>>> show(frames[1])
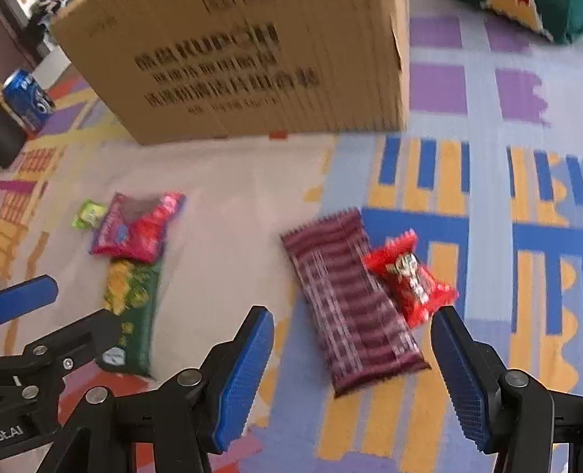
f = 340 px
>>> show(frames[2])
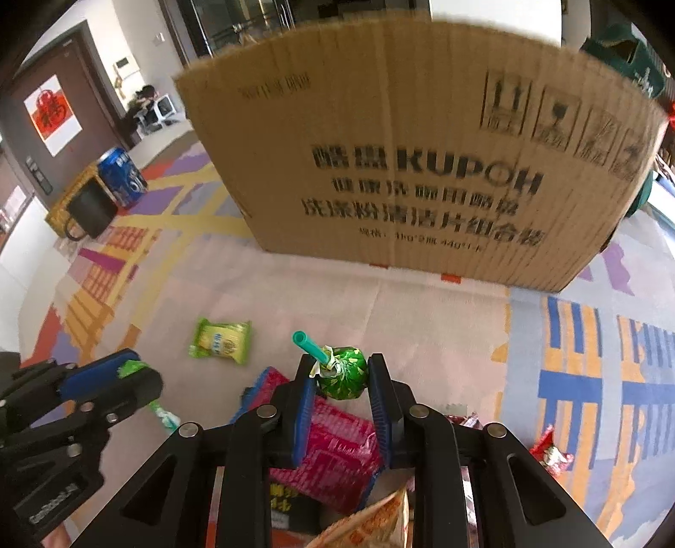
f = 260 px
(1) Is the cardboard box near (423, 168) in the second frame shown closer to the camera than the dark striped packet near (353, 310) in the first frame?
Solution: Yes.
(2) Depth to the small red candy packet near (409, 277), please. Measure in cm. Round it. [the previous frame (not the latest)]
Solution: 15 cm.
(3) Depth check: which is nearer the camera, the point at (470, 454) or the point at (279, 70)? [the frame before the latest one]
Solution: The point at (470, 454).
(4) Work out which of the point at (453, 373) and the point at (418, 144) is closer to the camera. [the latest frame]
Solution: The point at (418, 144).
